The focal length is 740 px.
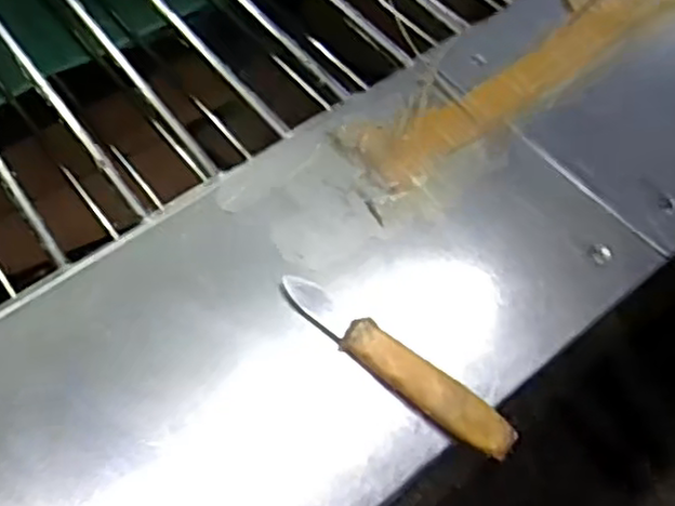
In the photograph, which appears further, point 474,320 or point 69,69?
point 69,69

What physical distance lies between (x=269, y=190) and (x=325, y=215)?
4.4 centimetres

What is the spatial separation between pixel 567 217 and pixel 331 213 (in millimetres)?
167

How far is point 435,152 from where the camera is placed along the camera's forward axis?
1.900ft

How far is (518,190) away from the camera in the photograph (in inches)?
22.53

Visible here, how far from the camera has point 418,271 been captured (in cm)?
53.0

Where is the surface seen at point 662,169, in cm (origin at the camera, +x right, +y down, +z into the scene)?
(23.2, -6.5, 59.0)

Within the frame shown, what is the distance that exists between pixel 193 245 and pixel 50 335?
0.370 feet

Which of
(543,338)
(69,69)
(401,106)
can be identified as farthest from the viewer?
(69,69)

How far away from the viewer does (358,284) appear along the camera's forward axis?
51.3cm

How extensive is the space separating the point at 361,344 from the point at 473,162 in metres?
0.179

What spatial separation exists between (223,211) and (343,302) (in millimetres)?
107

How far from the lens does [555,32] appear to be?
2.166ft

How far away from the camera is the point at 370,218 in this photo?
1.785 ft

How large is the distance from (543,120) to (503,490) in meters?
0.721

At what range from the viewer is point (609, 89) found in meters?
0.624

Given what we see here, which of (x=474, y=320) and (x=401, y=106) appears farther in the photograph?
(x=401, y=106)

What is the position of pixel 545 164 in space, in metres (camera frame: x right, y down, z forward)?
(0.151, -0.069, 0.586)

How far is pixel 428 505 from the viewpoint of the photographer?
1.145 m

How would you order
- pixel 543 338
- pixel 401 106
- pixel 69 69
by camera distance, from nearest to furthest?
pixel 543 338 < pixel 401 106 < pixel 69 69

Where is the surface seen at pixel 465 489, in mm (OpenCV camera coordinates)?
(173, 330, 1155)

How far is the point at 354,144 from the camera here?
1.888 ft
